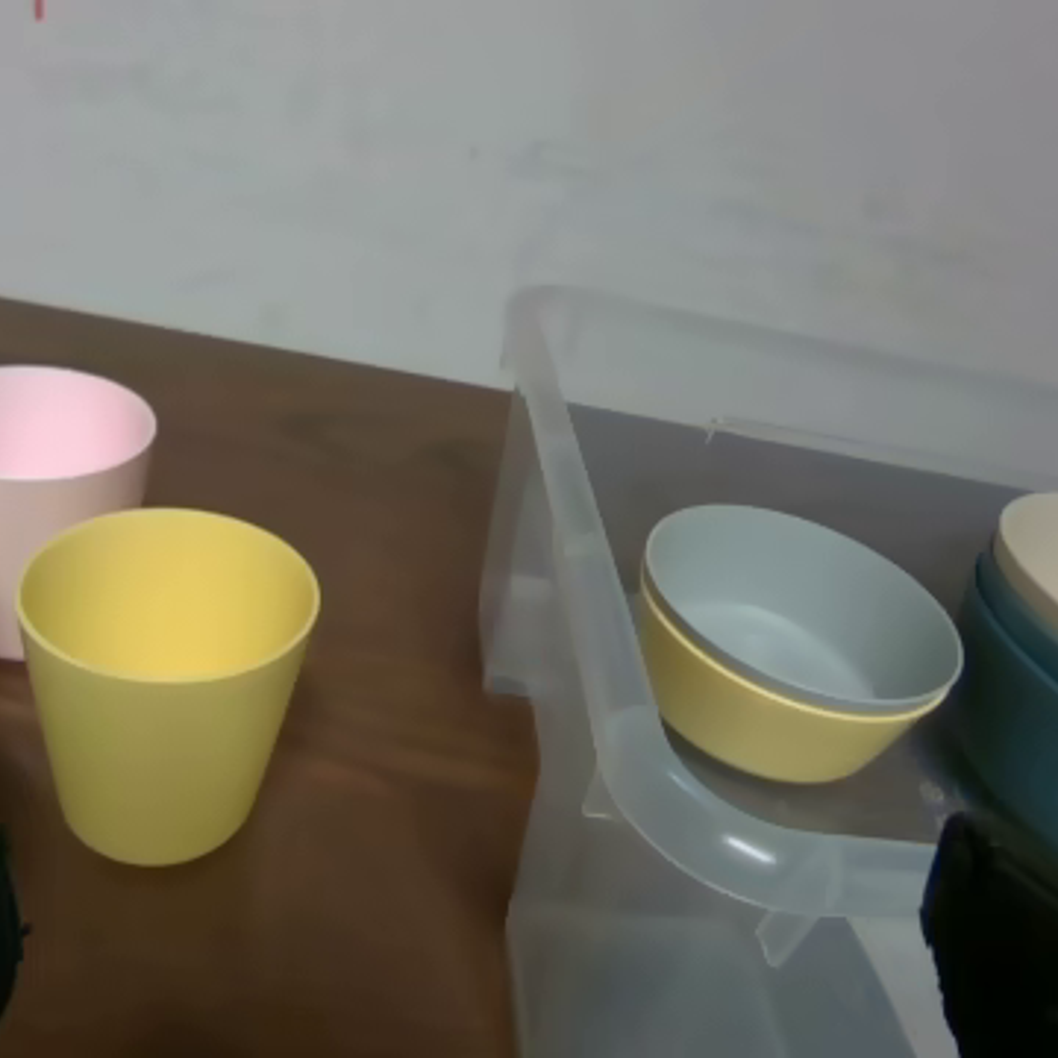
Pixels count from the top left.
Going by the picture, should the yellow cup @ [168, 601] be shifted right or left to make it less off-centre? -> right
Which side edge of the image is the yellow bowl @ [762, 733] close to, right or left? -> right
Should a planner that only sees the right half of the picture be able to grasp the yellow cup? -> no
